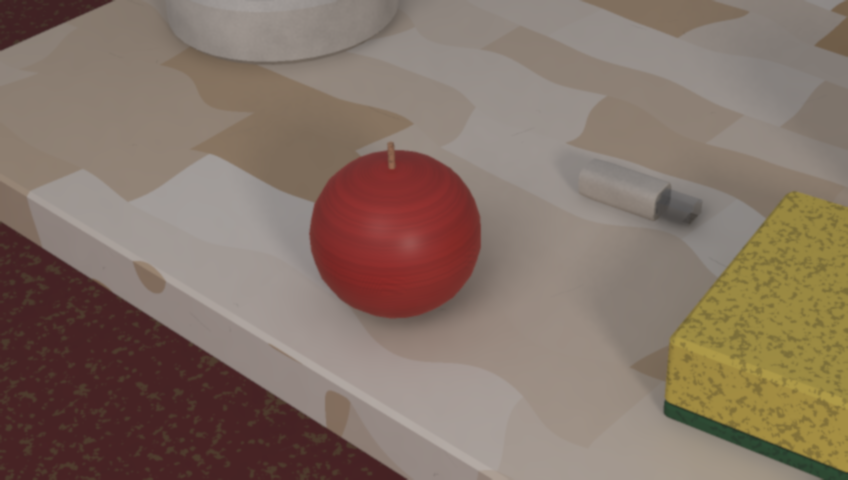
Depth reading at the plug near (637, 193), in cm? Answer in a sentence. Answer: Looking through the camera, the plug near (637, 193) is about 58.2 centimetres away.
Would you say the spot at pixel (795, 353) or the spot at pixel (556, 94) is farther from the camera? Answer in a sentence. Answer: Checking the spot at pixel (795, 353) against the spot at pixel (556, 94), the farther from the camera turns out to be the spot at pixel (556, 94).
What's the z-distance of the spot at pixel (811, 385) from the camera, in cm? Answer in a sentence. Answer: From where the picture was taken, the spot at pixel (811, 385) is about 45.1 centimetres away.
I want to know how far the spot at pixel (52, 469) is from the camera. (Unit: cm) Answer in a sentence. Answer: Looking through the camera, the spot at pixel (52, 469) is about 157.8 centimetres away.
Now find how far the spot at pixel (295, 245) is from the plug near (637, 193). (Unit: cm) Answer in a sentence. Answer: The distance separating the plug near (637, 193) and the spot at pixel (295, 245) is roughly 14.1 centimetres.
